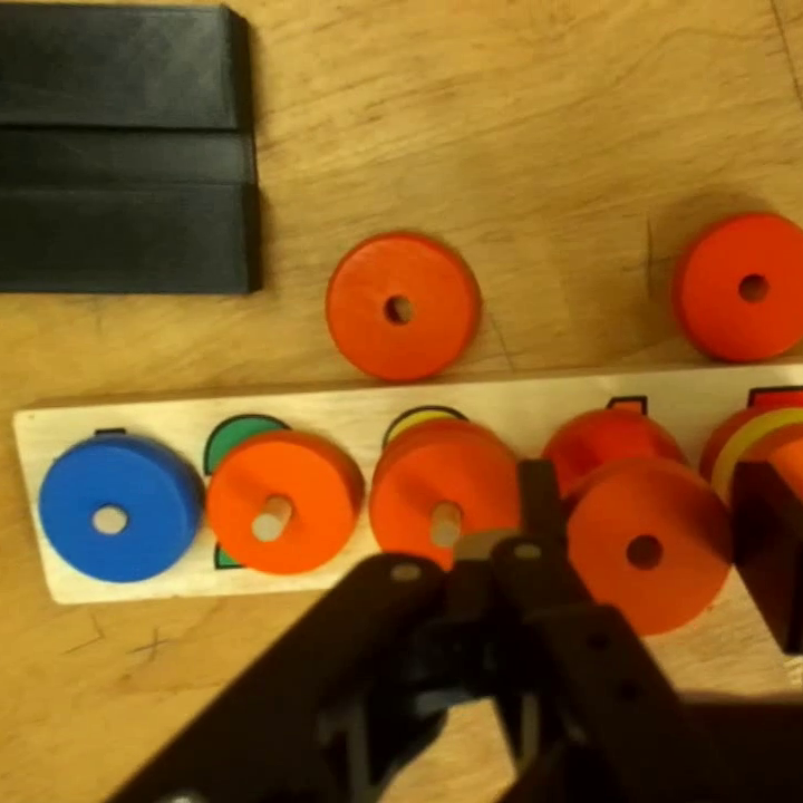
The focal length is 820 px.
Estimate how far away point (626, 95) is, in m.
0.198
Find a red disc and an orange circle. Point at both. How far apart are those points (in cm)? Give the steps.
Red disc: pixel (747, 288), depth ≈ 20.1 cm
Orange circle: pixel (400, 265), depth ≈ 19.4 cm
Offset in the image plane ≈ 8.4 cm
Depth offset = 20.1 - 19.4 = 0.7 cm
Straight-line distance = √(offset in the image plane² + depth offset²) = √(8.4² + 0.7²) = 8.4 cm
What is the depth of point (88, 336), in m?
0.210
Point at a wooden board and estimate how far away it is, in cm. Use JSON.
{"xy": [524, 405], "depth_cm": 20.2}
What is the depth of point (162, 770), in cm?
8.3
